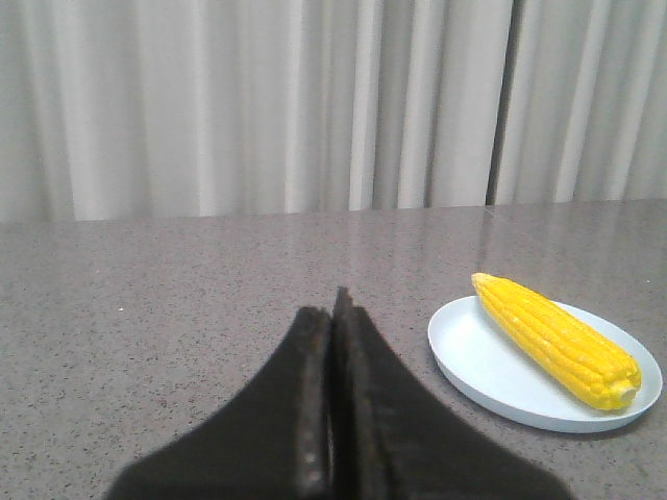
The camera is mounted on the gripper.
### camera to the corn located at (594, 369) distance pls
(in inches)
Approximately 14.9 in

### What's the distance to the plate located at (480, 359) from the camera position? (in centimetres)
Approximately 44.3 cm

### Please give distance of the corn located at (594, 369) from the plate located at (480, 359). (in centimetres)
Approximately 9.2 cm

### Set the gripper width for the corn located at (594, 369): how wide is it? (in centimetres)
Approximately 5.0 cm

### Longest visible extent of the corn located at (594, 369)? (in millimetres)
Approximately 174 mm

